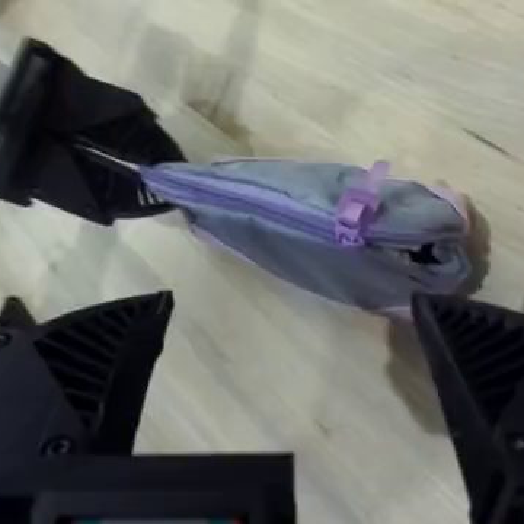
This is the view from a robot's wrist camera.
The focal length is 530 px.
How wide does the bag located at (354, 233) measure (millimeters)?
It measures about 70 millimeters.
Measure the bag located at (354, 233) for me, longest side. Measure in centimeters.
It's 15.8 centimeters long.
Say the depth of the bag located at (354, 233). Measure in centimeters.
The camera is 23.8 centimeters from the bag located at (354, 233).
